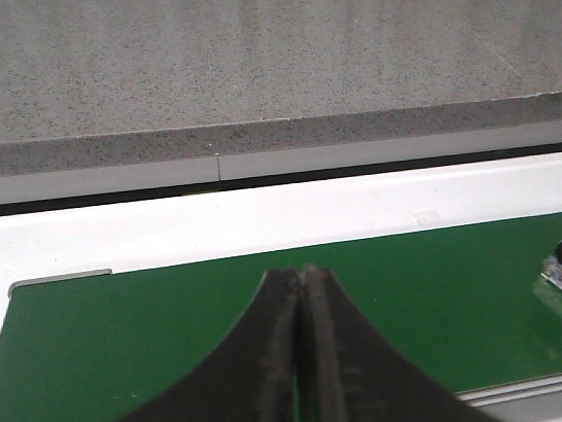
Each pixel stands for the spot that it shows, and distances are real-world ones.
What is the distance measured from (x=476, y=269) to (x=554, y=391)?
4.04 inches

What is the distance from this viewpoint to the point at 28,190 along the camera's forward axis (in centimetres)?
56.4

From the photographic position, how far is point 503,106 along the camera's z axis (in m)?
0.570

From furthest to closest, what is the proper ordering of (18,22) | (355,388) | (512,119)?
(18,22) > (512,119) > (355,388)

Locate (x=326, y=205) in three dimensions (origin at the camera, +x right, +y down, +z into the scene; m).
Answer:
(0.053, -0.007, 0.576)

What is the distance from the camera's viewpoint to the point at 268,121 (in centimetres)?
53.6

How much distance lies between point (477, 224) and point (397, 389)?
0.416m

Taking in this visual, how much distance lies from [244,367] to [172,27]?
71.5 centimetres

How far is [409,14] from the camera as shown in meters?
0.743

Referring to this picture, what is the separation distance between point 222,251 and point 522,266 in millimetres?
282

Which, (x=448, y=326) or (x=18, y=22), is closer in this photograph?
(x=448, y=326)

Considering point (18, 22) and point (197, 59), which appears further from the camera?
point (18, 22)

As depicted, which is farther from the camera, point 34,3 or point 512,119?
point 34,3

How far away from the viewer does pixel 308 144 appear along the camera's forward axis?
1.853 feet

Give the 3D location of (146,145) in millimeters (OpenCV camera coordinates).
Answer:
(-141, -69, 533)

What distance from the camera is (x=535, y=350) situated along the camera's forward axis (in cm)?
35.9

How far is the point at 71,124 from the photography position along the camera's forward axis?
0.530 meters

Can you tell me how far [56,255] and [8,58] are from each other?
288mm

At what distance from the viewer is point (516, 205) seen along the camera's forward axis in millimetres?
572

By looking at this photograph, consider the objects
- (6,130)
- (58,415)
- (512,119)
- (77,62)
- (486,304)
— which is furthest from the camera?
(77,62)

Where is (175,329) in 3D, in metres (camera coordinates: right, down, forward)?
(-0.078, 0.087, 0.381)

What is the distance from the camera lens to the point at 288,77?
23.72 inches
